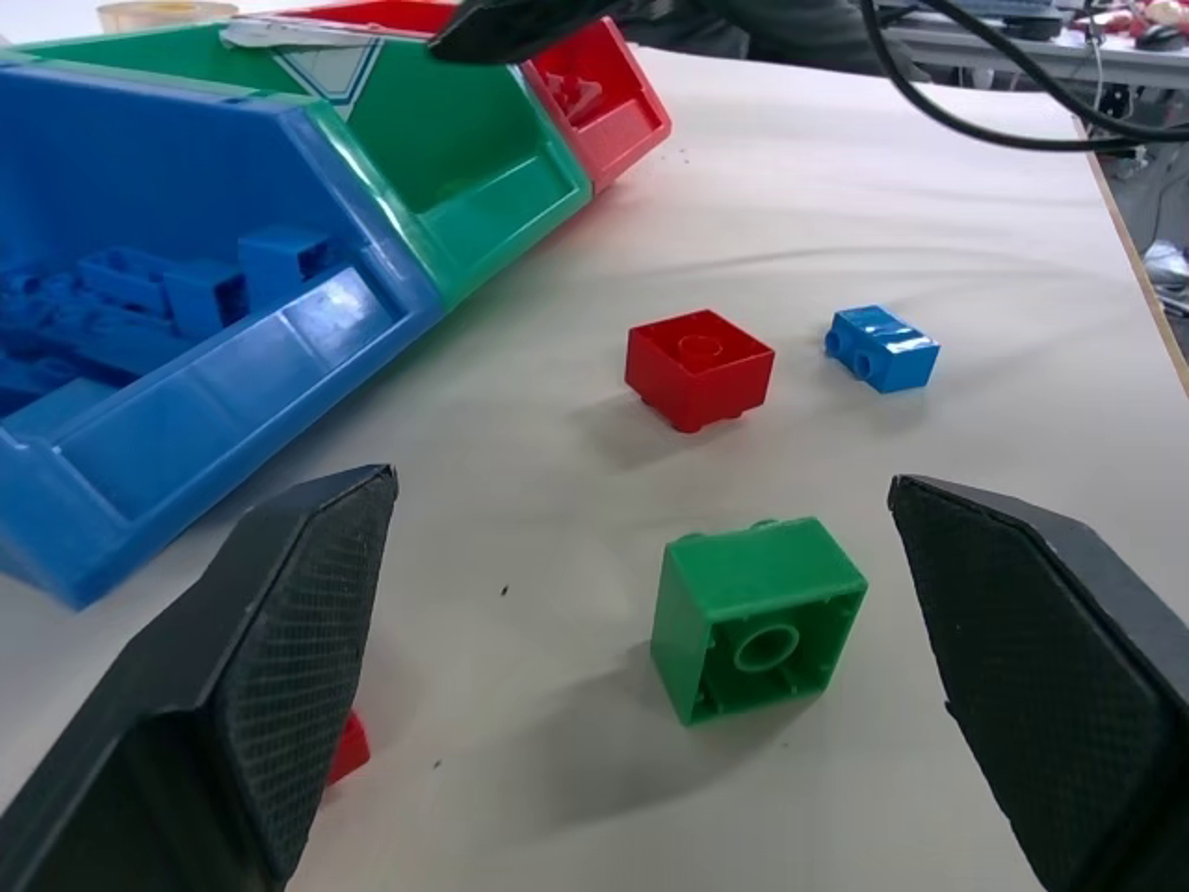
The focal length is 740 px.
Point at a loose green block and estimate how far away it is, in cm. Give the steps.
Location: (758, 616)
Endpoints: (651, 640), (867, 585)
Size in the image = sqrt((867 - 651)^2 + (640 - 585)^2) = 223 px
True size: about 4.3 cm
Distance = focal length * true size / size in the image = 740 * 4.3 / 223 = 14.3 cm
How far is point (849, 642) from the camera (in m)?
0.16
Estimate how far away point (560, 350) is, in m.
0.26
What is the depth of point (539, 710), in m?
0.14
